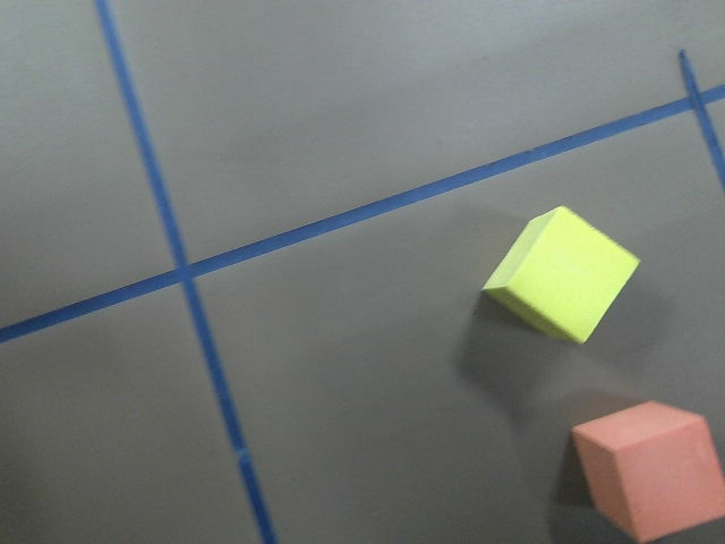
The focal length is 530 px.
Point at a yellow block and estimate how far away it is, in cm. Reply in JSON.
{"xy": [560, 277], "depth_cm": 32.3}
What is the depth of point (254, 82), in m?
0.39
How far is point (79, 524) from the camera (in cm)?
36.4
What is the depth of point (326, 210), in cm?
38.3
